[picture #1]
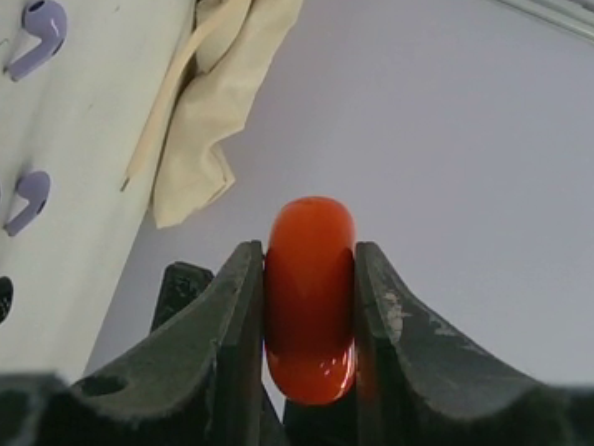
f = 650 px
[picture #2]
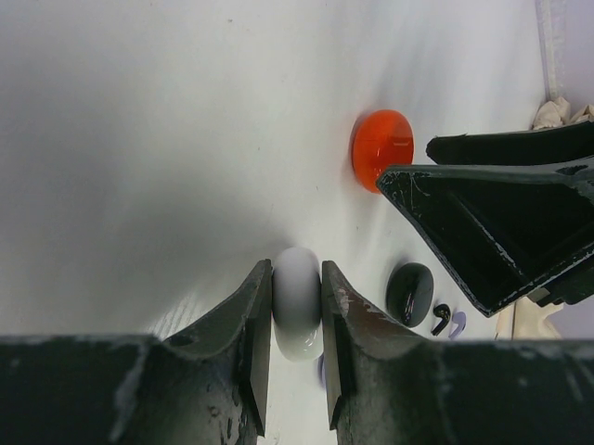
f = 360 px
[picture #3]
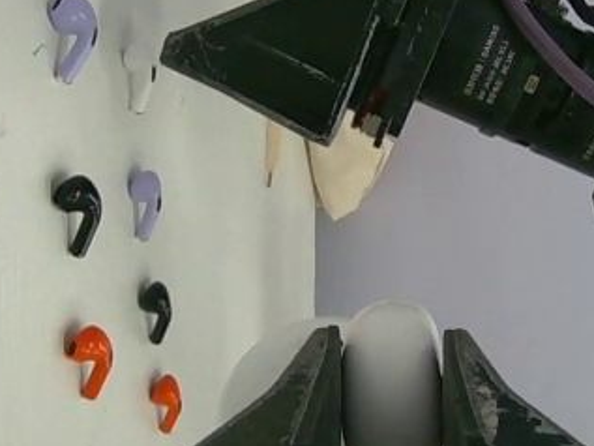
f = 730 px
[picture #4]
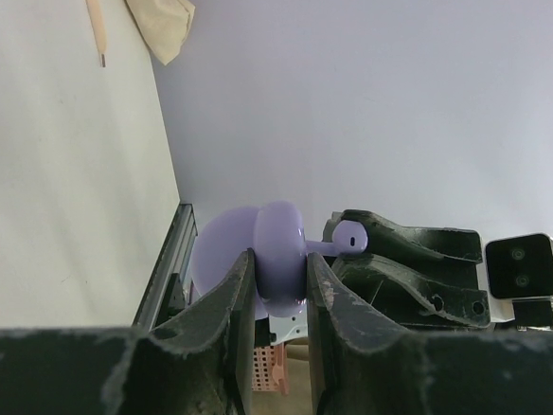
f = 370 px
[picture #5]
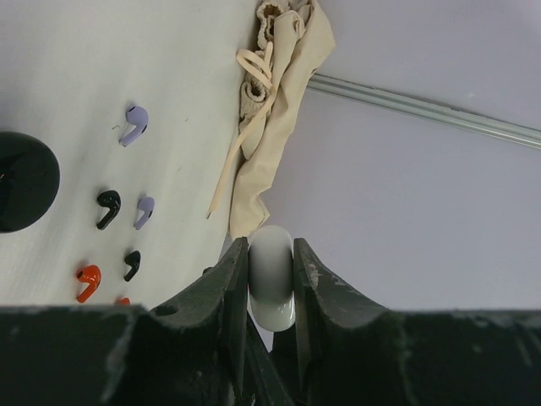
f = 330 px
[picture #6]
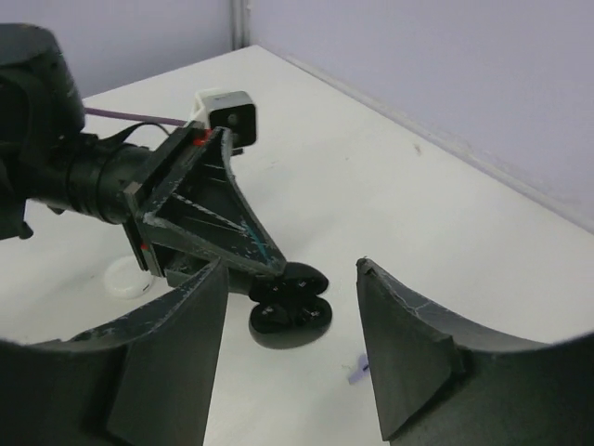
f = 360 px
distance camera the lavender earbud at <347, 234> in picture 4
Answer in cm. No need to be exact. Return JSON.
{"estimate_cm": 16}
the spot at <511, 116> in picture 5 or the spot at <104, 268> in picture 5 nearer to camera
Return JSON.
{"estimate": "spot at <104, 268> in picture 5"}
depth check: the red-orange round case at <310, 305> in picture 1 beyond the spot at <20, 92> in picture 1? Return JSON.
{"estimate": false}
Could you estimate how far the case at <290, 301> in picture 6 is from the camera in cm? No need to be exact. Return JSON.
{"estimate_cm": 21}
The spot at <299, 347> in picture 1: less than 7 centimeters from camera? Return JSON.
{"estimate": false}
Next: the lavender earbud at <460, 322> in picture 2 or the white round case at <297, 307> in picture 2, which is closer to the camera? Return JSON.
{"estimate": "white round case"}
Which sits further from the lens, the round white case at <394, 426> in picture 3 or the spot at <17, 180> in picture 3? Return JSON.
{"estimate": "spot at <17, 180> in picture 3"}
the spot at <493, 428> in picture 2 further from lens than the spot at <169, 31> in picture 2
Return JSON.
{"estimate": false}
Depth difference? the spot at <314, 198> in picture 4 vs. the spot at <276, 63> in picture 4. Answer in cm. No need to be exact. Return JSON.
{"estimate_cm": 13}
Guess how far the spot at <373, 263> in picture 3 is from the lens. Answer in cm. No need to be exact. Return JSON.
{"estimate_cm": 82}
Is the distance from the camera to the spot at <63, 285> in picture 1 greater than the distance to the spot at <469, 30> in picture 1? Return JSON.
{"estimate": false}
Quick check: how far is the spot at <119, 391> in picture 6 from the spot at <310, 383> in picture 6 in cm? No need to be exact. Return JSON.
{"estimate_cm": 30}
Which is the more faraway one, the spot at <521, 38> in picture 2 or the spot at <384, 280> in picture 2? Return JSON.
{"estimate": "spot at <521, 38> in picture 2"}
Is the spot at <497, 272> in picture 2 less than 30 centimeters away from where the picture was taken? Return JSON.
{"estimate": true}
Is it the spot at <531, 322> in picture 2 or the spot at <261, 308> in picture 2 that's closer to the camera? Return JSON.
{"estimate": "spot at <261, 308> in picture 2"}
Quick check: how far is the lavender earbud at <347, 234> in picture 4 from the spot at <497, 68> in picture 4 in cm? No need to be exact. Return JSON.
{"estimate_cm": 68}
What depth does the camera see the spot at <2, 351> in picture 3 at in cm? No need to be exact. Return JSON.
{"estimate_cm": 26}
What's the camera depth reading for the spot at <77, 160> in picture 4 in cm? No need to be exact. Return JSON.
{"estimate_cm": 34}
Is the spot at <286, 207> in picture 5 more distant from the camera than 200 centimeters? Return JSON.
{"estimate": false}
